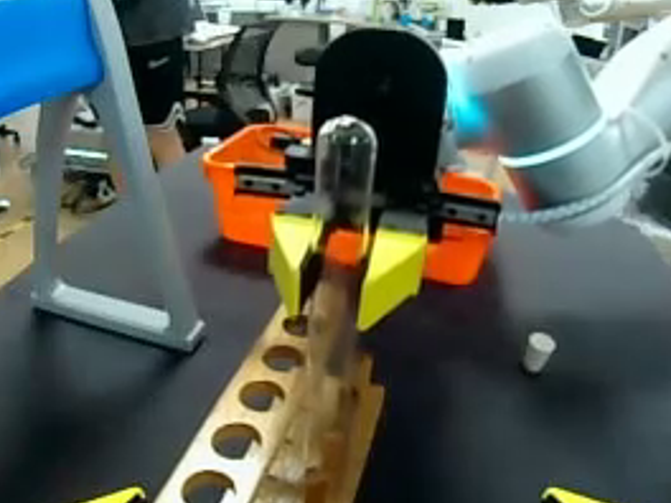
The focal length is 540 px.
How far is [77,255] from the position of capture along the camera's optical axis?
0.510m

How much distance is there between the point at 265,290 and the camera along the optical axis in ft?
1.586

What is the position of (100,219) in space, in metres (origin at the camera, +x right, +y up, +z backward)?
(-0.271, 0.041, -0.584)

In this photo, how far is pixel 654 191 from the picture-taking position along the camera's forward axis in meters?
2.072

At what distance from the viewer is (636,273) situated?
586mm

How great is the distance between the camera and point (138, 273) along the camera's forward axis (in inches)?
19.31

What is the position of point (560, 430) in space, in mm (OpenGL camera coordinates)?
(164, -127, -352)

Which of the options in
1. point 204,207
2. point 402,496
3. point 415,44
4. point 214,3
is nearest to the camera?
point 415,44

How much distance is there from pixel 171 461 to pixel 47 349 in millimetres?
160

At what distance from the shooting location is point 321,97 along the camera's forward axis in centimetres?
27.5

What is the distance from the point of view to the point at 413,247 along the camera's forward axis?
205mm

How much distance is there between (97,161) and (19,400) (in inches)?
98.25

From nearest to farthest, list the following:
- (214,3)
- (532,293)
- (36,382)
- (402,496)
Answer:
1. (402,496)
2. (36,382)
3. (532,293)
4. (214,3)

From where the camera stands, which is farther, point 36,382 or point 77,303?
point 77,303

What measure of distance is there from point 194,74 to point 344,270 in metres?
3.286

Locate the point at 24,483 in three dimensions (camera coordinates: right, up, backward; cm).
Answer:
(-19.4, -13.9, -27.0)

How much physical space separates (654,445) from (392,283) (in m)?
0.294

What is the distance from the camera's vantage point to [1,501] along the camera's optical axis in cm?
25.5

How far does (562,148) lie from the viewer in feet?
1.181

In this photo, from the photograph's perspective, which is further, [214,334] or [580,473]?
[214,334]

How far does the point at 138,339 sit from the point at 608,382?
389 millimetres

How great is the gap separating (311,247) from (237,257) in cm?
34.3
